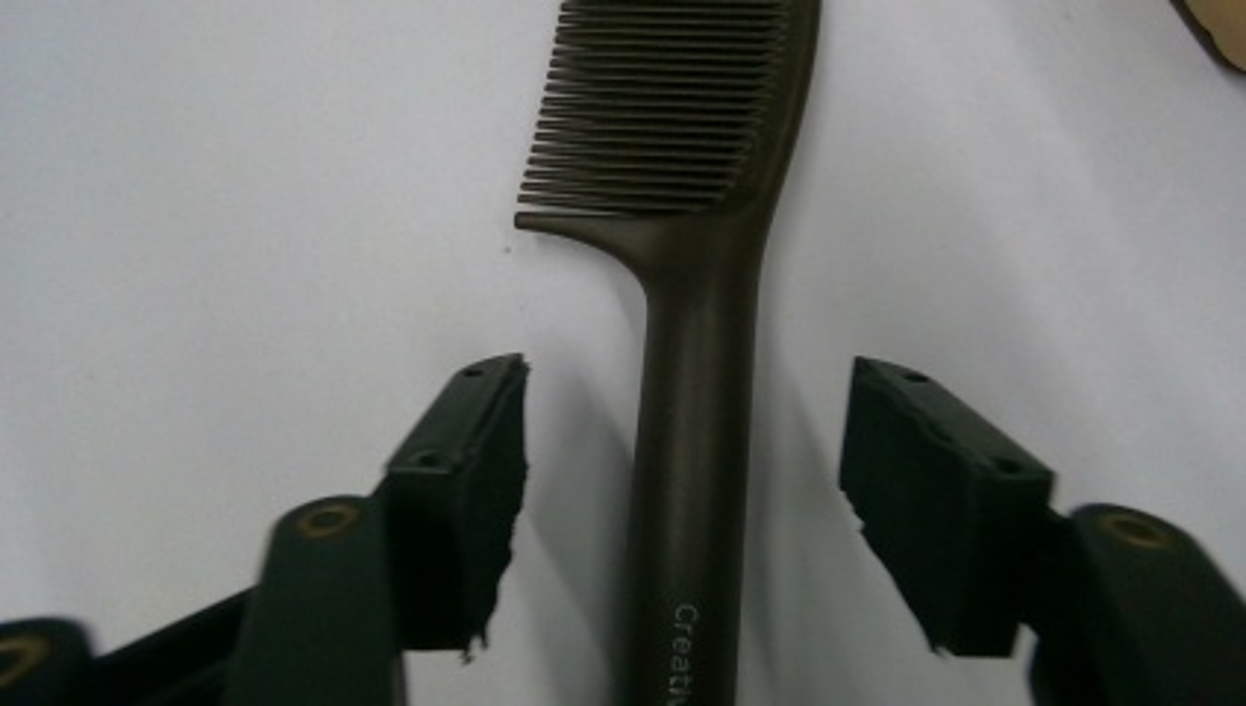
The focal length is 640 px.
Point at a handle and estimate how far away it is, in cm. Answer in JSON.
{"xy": [689, 480], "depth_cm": 10.4}
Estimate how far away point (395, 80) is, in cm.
13.0
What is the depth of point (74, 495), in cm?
11.6
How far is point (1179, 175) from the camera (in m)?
0.125
